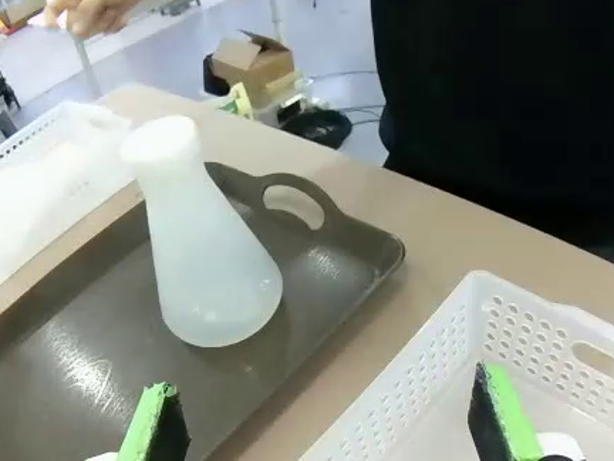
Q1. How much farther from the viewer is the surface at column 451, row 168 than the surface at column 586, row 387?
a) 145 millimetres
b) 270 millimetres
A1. b

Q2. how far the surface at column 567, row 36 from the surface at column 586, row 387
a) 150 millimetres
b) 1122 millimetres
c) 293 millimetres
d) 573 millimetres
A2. c

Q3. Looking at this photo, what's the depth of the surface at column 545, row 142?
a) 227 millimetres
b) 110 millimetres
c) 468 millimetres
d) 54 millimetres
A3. c

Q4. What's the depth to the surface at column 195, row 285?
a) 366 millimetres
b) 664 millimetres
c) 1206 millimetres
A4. a

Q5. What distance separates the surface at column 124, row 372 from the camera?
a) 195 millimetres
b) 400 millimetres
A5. b

